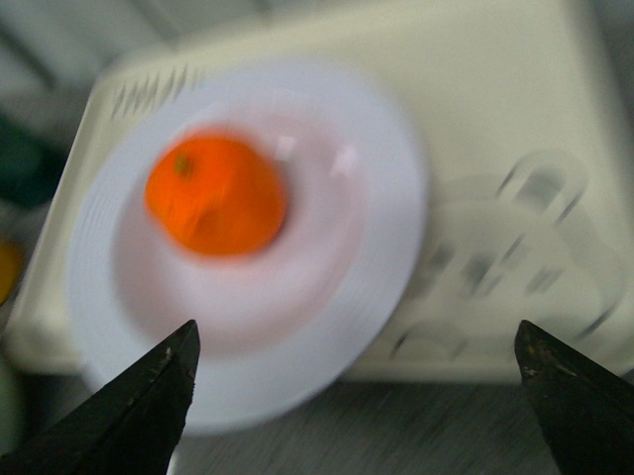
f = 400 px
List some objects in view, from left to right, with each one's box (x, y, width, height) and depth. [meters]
1. yellow object: [0, 240, 24, 65], 0.322 m
2. white plate: [67, 59, 359, 375], 0.216 m

